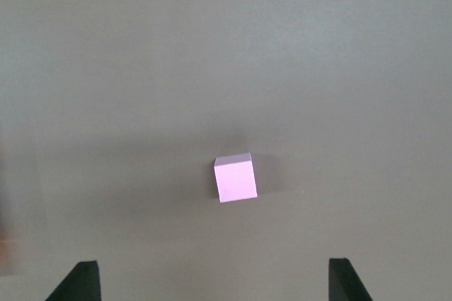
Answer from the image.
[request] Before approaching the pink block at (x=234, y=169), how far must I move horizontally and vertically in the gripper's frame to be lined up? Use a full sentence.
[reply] The alignment correction needed for the pink block at (x=234, y=169) in gripper coordinates is 0.6 centimetres to the right and 6.1 centimetres down.
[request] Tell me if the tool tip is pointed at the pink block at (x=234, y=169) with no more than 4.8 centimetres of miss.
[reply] no
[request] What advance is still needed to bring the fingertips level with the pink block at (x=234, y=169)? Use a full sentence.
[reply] Along the gripper's pointing direction, the pink block at (x=234, y=169) lies ahead of the fingertips by 44.1 centimetres.
